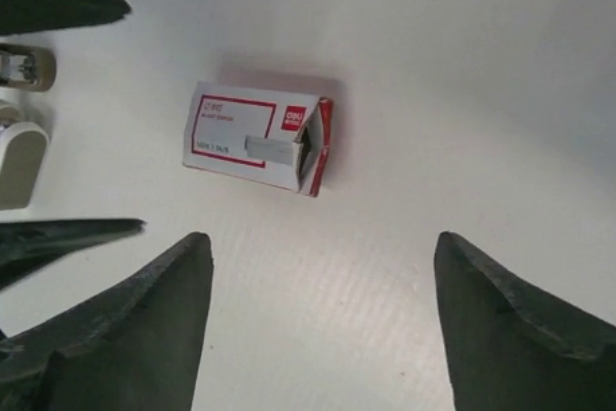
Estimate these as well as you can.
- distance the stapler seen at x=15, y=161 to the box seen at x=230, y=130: 174 millimeters.
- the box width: 37 millimeters.
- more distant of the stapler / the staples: The stapler.
